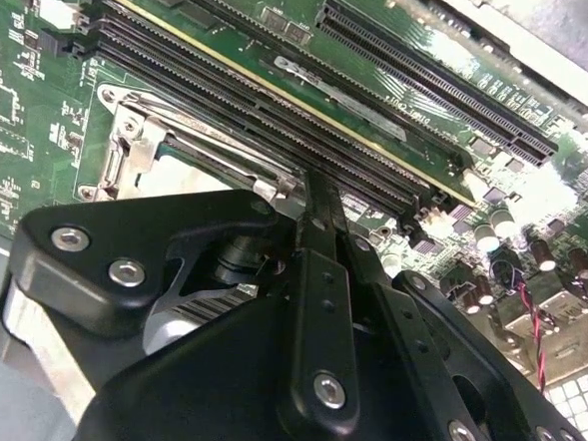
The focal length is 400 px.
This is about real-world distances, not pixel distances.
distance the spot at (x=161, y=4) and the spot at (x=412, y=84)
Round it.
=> Approximately 3 inches.
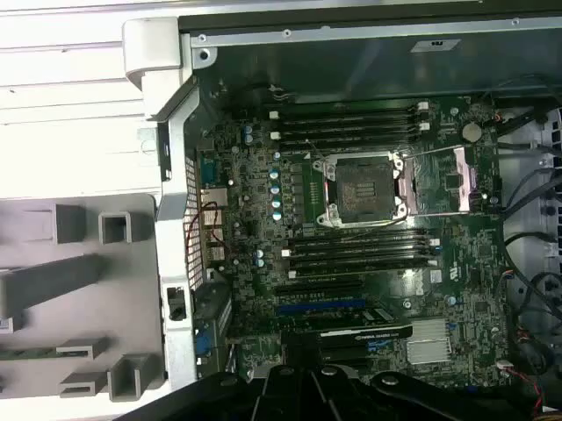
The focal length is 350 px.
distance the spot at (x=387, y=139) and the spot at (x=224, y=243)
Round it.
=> Approximately 8 inches.
